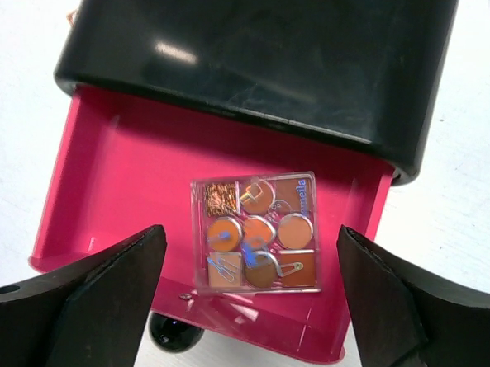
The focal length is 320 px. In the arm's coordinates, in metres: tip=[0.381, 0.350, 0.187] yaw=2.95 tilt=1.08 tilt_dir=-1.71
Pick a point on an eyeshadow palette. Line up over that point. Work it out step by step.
Eyeshadow palette: at (254, 222)
Where the gripper would land: (259, 240)
Offset right in the picture ≈ -0.004 m
Offset up in the picture ≈ 0.010 m
Picture right, in the arm's axes = (cos(yaw), sin(yaw)) = (cos(2.95), sin(2.95)) = (-0.982, 0.190)
Picture up, in the arm's axes = (-sin(yaw), cos(yaw)) = (-0.190, -0.982)
Move = offset right * picture right + offset up * picture up = -0.004 * (-0.982, 0.190) + 0.010 * (-0.190, -0.982) = (0.002, -0.011) m
New position = tip + move = (0.381, 0.350) + (0.002, -0.011) = (0.383, 0.339) m
Length of the move = sqrt(0.002^2 + (-0.011)^2) = 0.011 m
Lined up to begin with (within 0.02 m)? 0.011 < 0.02, so yes
